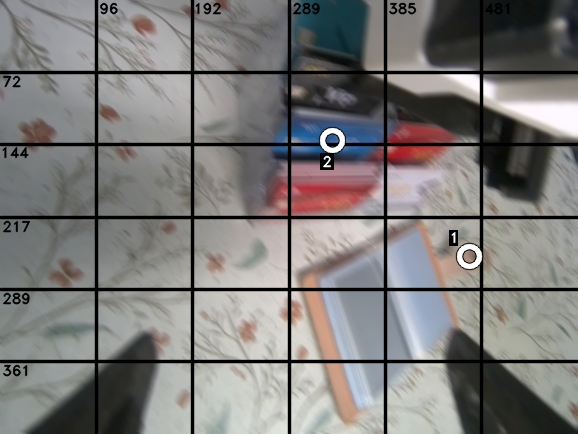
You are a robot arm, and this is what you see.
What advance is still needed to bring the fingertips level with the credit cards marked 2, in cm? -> 14.3
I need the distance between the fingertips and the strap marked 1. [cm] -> 28.0
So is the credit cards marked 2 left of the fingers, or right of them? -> right
